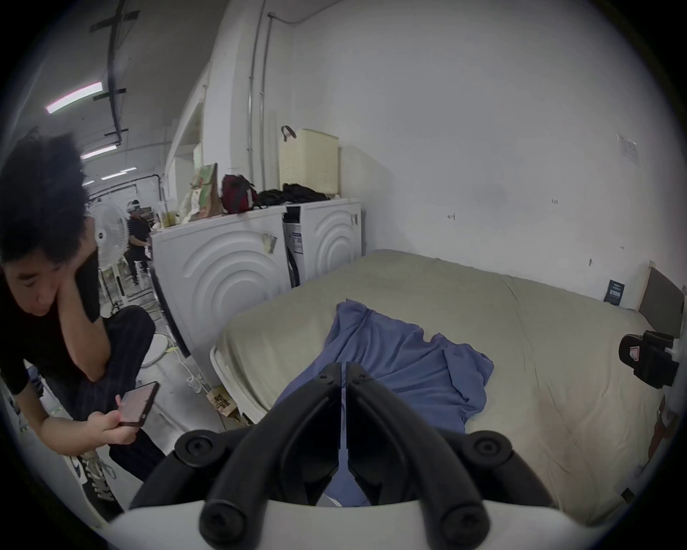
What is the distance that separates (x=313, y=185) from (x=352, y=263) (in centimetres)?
60.0

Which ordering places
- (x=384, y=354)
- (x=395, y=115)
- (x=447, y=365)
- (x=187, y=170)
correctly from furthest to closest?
(x=187, y=170) > (x=395, y=115) > (x=384, y=354) > (x=447, y=365)

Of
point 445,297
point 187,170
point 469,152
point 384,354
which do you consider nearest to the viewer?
point 384,354

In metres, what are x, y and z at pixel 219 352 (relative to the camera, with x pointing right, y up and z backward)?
(-0.371, -0.230, -0.506)

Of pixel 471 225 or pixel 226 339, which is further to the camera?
pixel 471 225

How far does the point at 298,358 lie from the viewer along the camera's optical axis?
46.6 cm

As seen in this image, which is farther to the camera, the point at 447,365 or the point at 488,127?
the point at 488,127

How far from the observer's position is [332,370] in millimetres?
100

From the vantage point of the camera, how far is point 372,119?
117.0 centimetres

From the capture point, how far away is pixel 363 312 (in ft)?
2.02

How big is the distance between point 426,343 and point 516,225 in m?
0.98

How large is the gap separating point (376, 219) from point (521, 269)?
1040mm

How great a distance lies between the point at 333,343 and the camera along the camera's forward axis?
1.631 feet

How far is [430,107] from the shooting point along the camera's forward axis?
35.92 inches

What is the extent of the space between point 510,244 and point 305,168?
1331mm

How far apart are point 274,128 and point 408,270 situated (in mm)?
1725

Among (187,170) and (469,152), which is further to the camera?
(187,170)

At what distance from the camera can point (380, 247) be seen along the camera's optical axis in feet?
4.90

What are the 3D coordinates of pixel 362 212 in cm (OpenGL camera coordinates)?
(14.0, 48.5, -149.7)

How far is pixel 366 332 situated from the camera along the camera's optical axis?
548mm

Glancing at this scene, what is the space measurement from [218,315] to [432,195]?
131.3cm

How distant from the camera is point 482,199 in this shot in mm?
955

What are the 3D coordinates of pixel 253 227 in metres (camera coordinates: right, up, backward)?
(-0.357, 0.191, -0.740)
